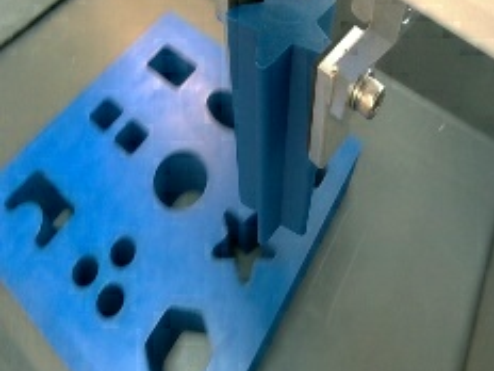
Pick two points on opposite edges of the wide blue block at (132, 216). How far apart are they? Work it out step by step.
Physical size ≈ 23.0 cm
Endpoints: (30, 145), (277, 317)
Size in pixels = sqrt((277 - 30)^2 + (317 - 145)^2) = 301 px
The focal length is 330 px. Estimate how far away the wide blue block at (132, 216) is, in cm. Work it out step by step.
Distance from the camera = focal length * physical size / size in pixels = 330 * 23.0 / 301 = 25.2 cm
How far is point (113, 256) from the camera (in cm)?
24.3
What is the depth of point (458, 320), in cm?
27.5
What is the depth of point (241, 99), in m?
0.138
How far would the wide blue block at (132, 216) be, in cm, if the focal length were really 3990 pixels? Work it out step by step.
Distance from the camera = focal length * physical size / size in pixels = 3990 * 23.0 / 301 = 304.9 cm
